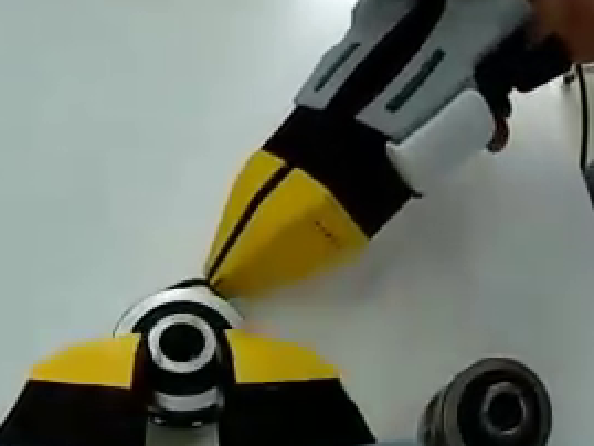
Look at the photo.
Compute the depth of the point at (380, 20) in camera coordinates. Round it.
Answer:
16 centimeters or so.
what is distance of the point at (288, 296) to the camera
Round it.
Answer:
17 centimeters, roughly.
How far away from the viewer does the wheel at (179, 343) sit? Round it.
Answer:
Somewhere near 13 centimeters.
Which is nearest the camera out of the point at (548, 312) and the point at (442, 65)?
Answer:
That would be the point at (442, 65).
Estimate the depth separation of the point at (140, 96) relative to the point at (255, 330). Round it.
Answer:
It's 8 centimeters deeper.
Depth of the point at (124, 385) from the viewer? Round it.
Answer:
About 9 centimeters.
